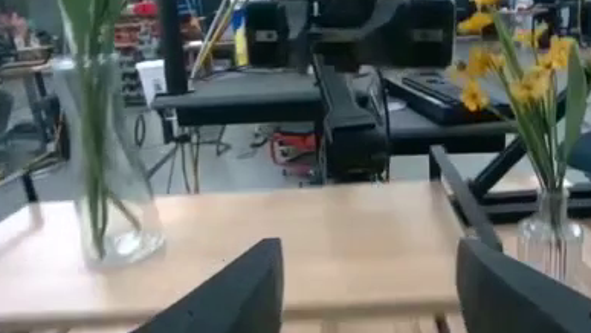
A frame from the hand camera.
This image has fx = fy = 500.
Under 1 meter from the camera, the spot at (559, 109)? Yes.
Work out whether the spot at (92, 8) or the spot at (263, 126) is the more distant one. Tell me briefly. the spot at (263, 126)
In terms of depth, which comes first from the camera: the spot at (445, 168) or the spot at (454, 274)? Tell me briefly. Closer: the spot at (454, 274)
